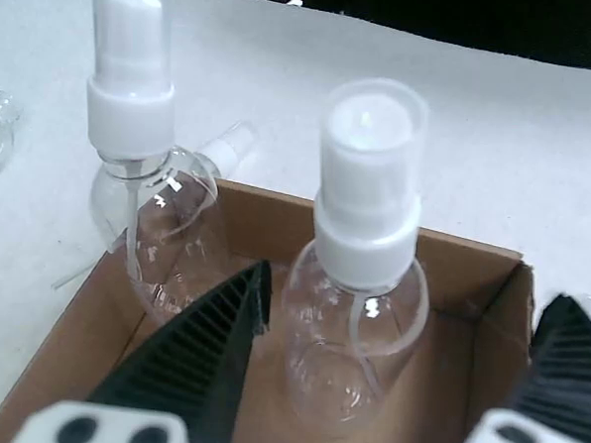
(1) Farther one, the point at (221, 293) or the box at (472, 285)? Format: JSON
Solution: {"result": "box at (472, 285)"}
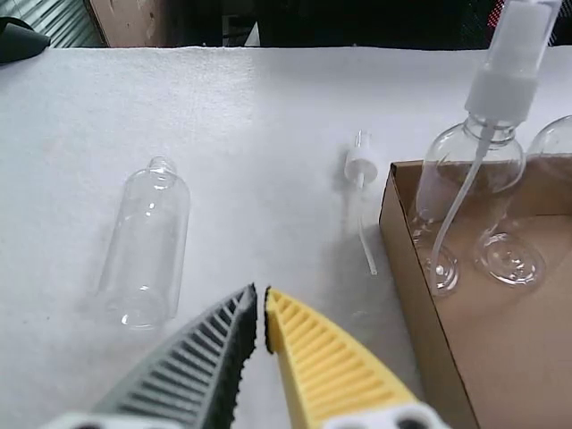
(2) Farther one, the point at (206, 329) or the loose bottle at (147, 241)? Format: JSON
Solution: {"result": "loose bottle at (147, 241)"}
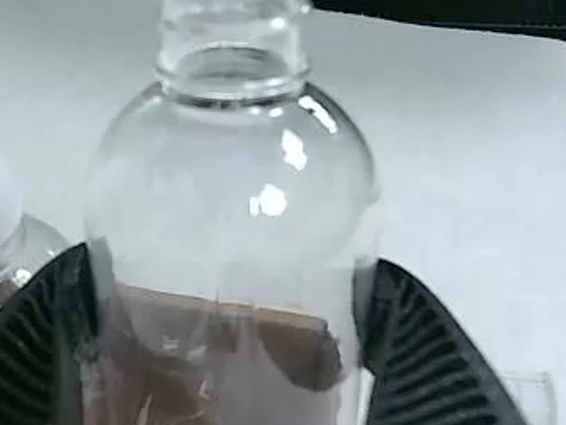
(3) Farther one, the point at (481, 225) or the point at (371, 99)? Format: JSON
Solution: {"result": "point at (371, 99)"}
